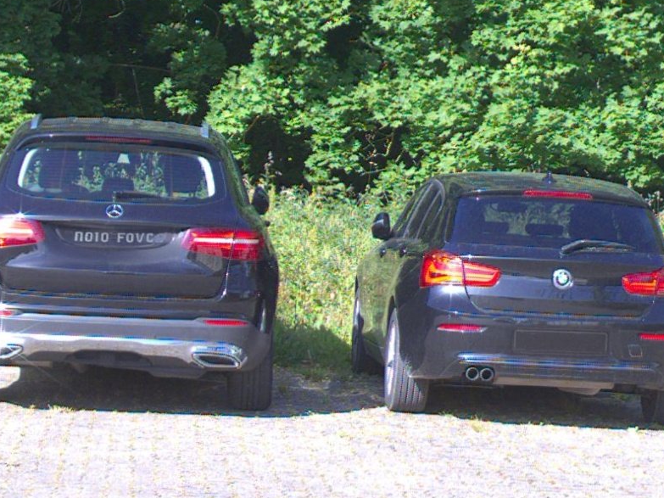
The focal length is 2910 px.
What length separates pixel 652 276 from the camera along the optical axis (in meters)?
16.2

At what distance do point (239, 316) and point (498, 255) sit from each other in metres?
1.51

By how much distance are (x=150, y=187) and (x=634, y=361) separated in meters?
2.88

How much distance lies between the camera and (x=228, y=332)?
51.9ft

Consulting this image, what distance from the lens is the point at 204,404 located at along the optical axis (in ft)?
54.3

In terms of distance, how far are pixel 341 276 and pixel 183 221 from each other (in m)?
5.92

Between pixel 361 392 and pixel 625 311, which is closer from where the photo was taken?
pixel 625 311

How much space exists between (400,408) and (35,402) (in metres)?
2.11

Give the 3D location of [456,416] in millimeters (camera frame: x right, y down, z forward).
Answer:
(713, 947, 16572)

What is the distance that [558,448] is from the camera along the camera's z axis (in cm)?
1536

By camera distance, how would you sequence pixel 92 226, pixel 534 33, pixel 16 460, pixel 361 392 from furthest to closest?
pixel 534 33
pixel 361 392
pixel 92 226
pixel 16 460

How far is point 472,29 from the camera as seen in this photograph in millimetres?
36311

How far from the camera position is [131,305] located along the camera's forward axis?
15747 mm

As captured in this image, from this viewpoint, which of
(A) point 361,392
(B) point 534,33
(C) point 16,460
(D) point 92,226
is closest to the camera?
(C) point 16,460

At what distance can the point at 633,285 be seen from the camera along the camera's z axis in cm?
1630

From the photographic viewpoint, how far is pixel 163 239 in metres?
16.0

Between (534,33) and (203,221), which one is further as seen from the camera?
(534,33)

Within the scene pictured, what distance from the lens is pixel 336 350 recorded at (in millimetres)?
20137

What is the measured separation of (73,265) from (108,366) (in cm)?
88

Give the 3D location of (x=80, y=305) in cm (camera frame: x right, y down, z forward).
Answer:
(-135, 31, 1576)

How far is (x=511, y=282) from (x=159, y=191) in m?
2.07

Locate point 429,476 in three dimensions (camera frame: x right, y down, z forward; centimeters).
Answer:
(47, 108, 1396)
